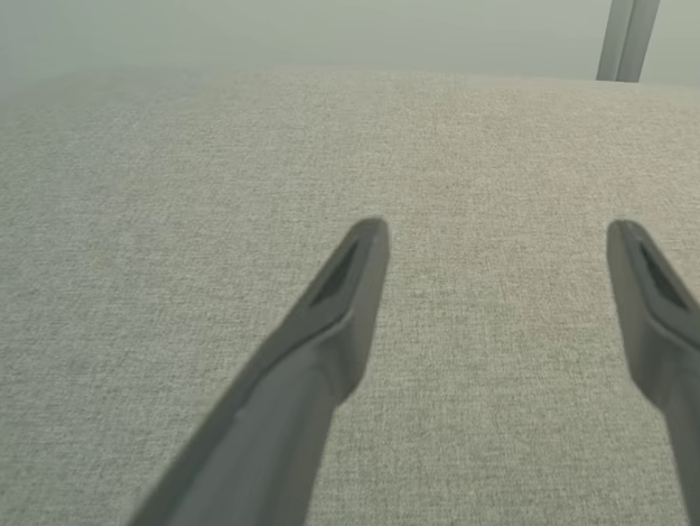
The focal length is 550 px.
Of the surface at <193, 37> and the surface at <345, 280>, the more distant from the viewpoint is the surface at <193, 37>.
The depth of the surface at <235, 137> exceeds that of the surface at <282, 194> by 5.1cm.
The surface at <269, 171> is at a depth of 32.3cm.
Between the surface at <168, 199> and the surface at <177, 113>, the one more in the foreground is the surface at <168, 199>.
A straight line from the surface at <269, 171> to the surface at <282, 194> would be 2.7cm long.
The straight-line distance between the surface at <345, 280> and the surface at <193, 37> is 74.6cm.
